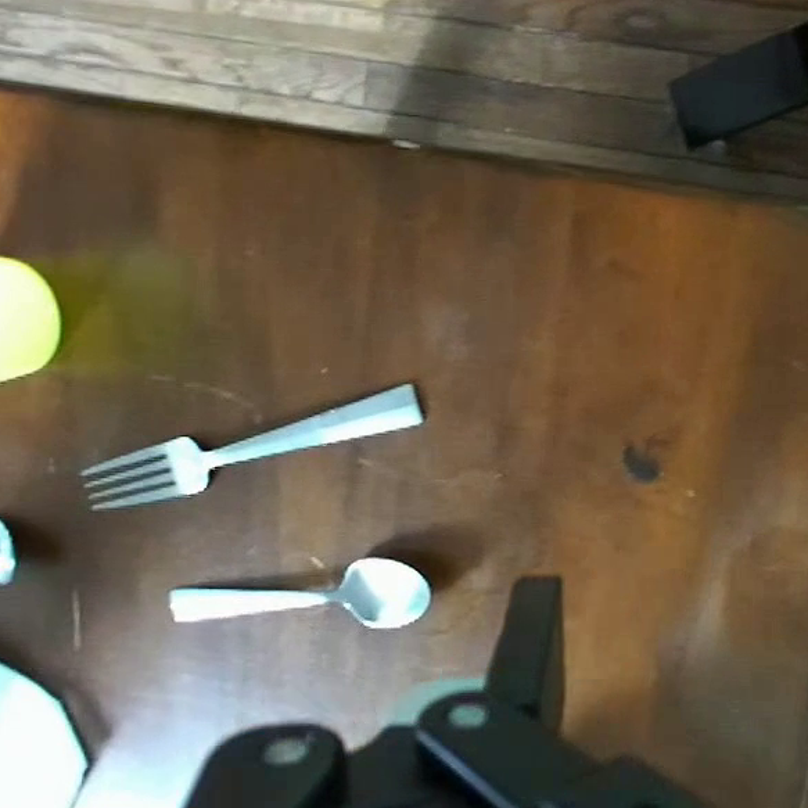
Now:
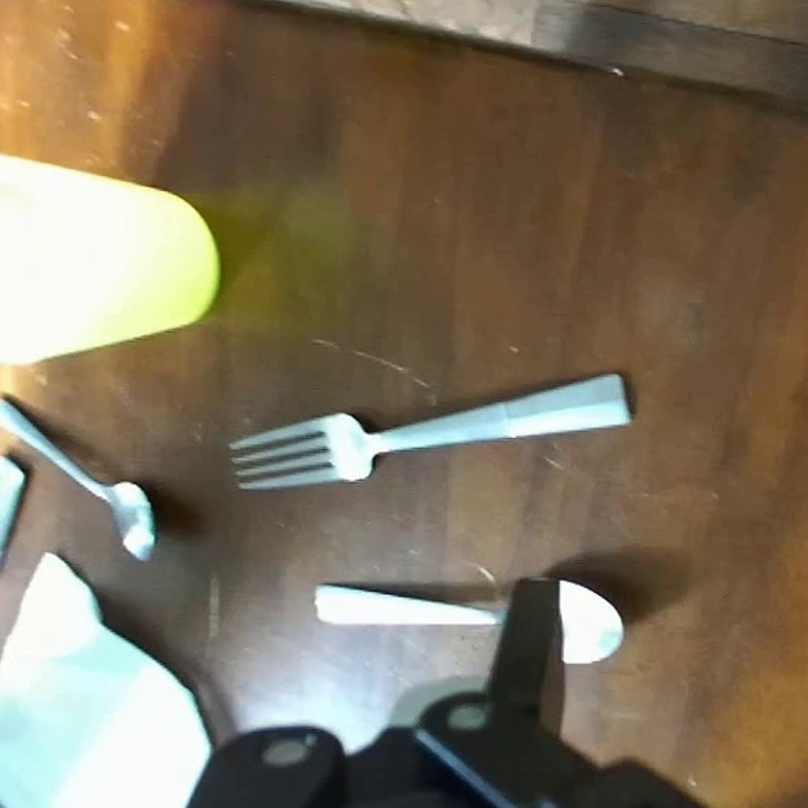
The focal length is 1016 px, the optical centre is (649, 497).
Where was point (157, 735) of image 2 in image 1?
[31, 747]
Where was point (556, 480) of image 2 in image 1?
[367, 476]
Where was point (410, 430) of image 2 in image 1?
[240, 445]
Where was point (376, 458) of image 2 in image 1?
[212, 472]
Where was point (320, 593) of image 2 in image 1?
[174, 597]
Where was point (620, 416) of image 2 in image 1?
[415, 418]
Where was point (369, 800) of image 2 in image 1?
on the gripper
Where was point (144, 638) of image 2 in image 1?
[12, 657]
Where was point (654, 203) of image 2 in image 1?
[425, 243]
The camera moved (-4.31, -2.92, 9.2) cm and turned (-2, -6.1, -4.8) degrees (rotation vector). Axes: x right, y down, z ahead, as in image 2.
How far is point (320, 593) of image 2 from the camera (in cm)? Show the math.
Match in image 1: (174, 597)
Lens distortion: small
With the camera's turn undone = (174, 597) rotated by (2, 6.1, 4.8) degrees = (296, 524)
Shift in y = 524 - 593 = -69 px
Pixels from centre = 524 - 497 = 27 px
Depth = (focal length * move down - pixels from centre * move ahead) / shift = (1016 * (-2.92) - 27 * 9.2) / (-69) = (-2966.72 - 248.4) / (-69) = -3215.12 / (-69) = 46.6 cm
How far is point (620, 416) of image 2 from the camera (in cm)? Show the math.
Match in image 1: (415, 418)
Lens distortion: small
With the camera's turn undone = (415, 418) rotated by (2, 6.1, 4.8) degrees = (535, 369)
Shift in x = 535 - 620 = -85 px
Pixels from centre = 535 - 649 = -114 px
Depth = (focal length * move right - pixels from centre * move ahead) / shift = (1016 * (-4.31) - (-114) * 9.2) / (-85) = (-4378.96 - (-1048.8)) / (-85) = -3330.16 / (-85) = 39.2 cm
